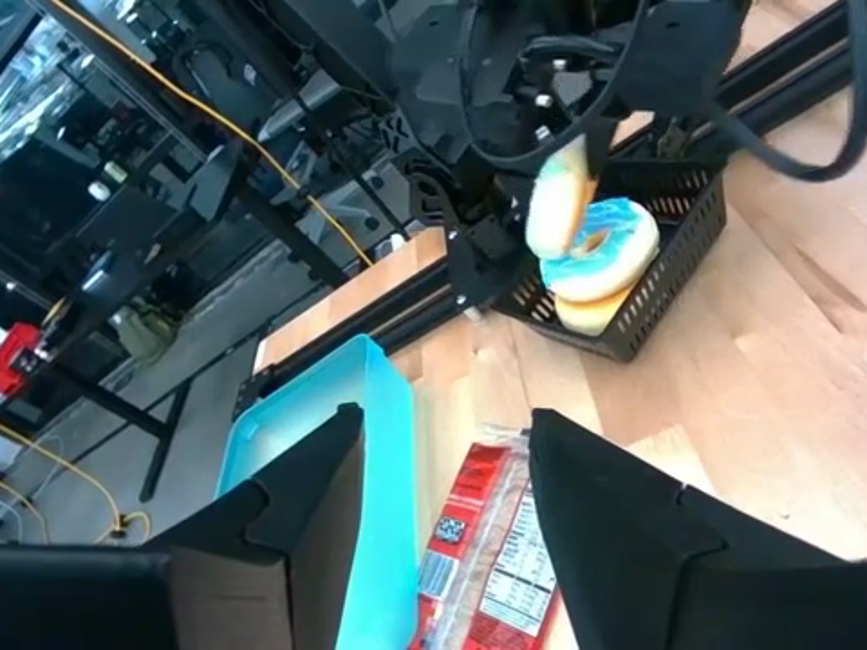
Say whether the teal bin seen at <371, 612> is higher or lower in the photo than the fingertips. lower
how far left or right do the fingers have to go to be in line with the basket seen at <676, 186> right by 7.8 inches
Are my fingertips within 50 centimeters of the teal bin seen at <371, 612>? yes
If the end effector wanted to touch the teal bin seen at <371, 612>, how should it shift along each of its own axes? left by 0.9 inches; down by 8.8 inches; forward by 6.8 inches
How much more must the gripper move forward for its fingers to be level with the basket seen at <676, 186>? 13.3 inches
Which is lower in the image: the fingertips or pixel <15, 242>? the fingertips
